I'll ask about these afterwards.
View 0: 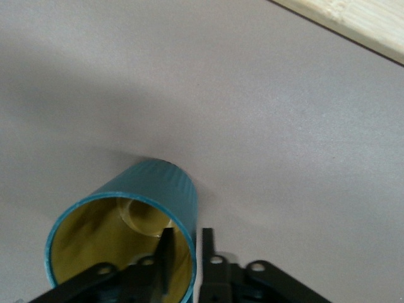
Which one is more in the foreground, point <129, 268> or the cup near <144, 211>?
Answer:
point <129, 268>
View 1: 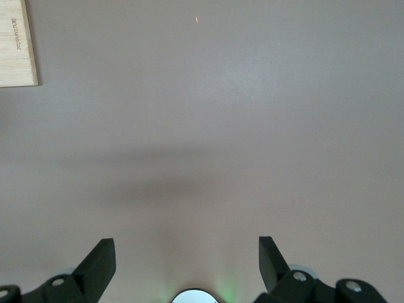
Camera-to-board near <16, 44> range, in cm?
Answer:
59.7
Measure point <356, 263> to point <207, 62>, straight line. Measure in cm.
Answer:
68.8
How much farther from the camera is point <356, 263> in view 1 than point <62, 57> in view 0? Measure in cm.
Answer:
49.0
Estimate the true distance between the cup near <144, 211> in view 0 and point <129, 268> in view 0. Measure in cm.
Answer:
9.6
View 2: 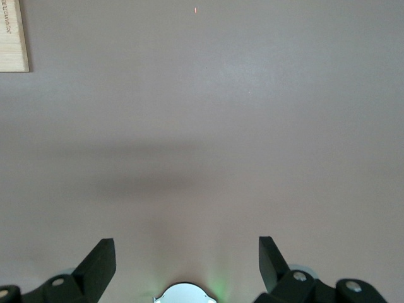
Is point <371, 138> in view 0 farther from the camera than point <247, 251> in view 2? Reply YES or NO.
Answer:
NO
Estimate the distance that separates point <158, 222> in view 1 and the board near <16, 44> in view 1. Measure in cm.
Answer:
57.5
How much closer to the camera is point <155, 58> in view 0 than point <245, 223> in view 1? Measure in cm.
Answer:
48.1
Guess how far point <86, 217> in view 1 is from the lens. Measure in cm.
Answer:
69.1
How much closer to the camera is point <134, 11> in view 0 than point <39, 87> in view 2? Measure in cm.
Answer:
42.2
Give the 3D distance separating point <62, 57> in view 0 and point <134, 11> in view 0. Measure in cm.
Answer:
6.9
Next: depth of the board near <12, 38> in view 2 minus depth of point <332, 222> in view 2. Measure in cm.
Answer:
-9.8
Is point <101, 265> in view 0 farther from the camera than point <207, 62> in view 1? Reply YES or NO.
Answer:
NO
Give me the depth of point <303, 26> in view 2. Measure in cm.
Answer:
57.2
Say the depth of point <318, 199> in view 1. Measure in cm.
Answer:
65.5
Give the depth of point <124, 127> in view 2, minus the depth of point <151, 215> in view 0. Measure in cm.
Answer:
41.9
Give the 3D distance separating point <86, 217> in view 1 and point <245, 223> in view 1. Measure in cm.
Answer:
44.8
